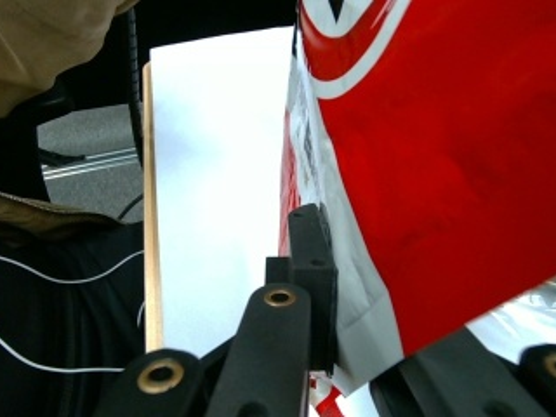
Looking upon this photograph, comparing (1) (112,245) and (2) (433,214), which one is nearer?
(2) (433,214)

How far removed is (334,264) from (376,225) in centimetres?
1.7

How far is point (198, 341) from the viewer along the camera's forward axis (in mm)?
247

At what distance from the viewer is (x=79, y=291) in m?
0.363

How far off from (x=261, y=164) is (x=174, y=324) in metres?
0.164

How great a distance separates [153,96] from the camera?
17.53 inches

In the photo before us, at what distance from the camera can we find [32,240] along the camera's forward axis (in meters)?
0.394

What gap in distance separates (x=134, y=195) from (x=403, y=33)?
1.308 m

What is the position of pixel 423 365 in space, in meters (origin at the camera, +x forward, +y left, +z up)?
(0.057, -0.022, -0.024)

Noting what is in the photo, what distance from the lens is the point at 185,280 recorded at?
10.98 inches

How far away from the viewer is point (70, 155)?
4.661 ft

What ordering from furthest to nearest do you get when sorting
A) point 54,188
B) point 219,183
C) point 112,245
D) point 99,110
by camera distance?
point 99,110
point 54,188
point 112,245
point 219,183

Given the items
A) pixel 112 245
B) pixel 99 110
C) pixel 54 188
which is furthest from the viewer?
pixel 99 110

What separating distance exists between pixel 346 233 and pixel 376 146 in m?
0.019

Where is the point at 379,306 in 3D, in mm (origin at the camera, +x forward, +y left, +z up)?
(66, -18, -17)

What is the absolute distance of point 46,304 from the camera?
327 mm

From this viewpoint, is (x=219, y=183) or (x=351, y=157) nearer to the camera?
(x=351, y=157)

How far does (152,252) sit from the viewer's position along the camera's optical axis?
30.7 centimetres

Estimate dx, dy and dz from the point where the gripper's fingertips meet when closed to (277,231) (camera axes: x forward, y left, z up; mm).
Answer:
(190, 12, -12)

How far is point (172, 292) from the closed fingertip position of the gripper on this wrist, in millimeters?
191

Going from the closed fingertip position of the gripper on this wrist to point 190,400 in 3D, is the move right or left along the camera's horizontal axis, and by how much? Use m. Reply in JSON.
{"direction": "left", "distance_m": 0.024}

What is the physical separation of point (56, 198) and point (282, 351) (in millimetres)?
1426

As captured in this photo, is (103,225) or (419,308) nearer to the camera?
(419,308)

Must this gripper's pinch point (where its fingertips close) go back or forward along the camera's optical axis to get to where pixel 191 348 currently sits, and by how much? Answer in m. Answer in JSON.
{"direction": "forward", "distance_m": 0.132}

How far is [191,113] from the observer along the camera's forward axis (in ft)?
1.365

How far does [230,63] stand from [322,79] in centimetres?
43.0

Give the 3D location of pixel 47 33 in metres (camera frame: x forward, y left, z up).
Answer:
(0.300, 0.181, 0.138)
